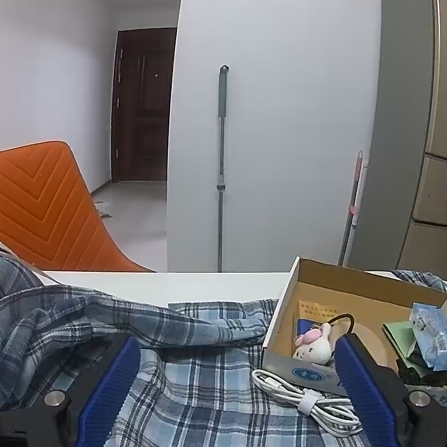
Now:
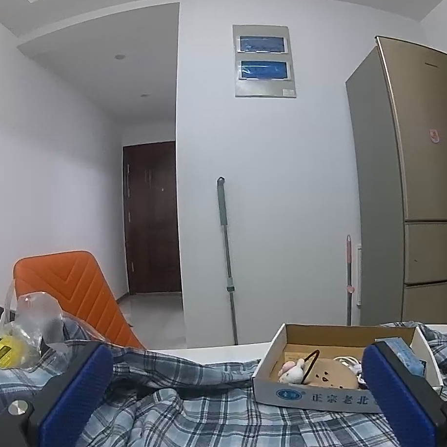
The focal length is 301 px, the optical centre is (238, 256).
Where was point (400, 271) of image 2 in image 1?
[409, 203]
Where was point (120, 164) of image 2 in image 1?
[113, 48]
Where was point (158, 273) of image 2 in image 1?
[143, 161]
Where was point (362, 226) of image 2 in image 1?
[373, 145]
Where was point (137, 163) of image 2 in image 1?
[131, 48]
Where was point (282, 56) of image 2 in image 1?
out of view
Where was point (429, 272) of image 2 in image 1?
[439, 213]
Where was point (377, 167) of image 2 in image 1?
[403, 88]
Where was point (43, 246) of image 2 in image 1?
[22, 135]
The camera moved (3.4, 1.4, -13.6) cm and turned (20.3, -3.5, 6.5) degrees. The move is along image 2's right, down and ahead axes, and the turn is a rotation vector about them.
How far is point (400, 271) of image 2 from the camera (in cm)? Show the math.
In image 1: (409, 203)
Lens distortion: too large to triangulate
Depth ≈ 109.9 cm
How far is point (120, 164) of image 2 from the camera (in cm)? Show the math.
In image 1: (113, 48)
Lens distortion: too large to triangulate
Depth ≈ 399.3 cm
